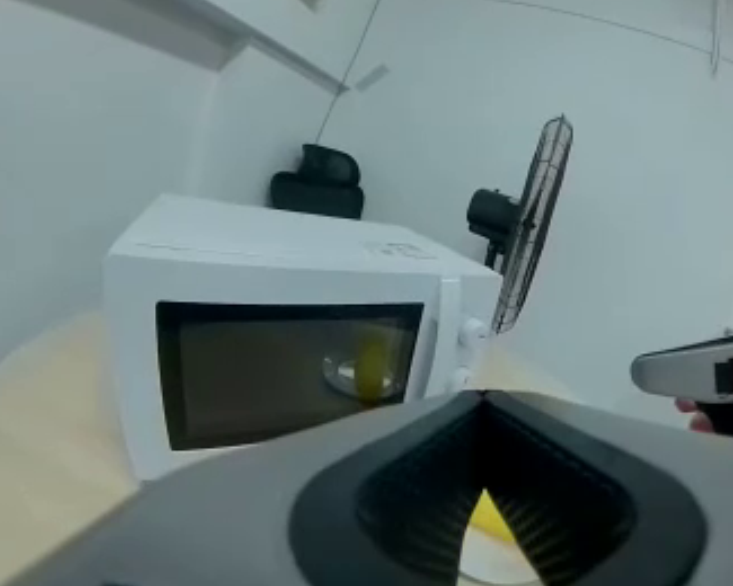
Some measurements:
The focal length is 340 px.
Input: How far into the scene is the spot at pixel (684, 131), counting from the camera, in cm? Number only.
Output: 100.4
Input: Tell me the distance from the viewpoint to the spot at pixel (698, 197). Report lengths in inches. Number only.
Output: 41.6
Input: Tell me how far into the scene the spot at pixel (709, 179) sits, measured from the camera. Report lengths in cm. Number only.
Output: 100.7
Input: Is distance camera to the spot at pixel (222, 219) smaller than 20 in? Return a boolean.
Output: true
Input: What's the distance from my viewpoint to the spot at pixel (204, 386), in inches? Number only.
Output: 13.1
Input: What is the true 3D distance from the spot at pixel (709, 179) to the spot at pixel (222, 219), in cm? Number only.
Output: 190.4
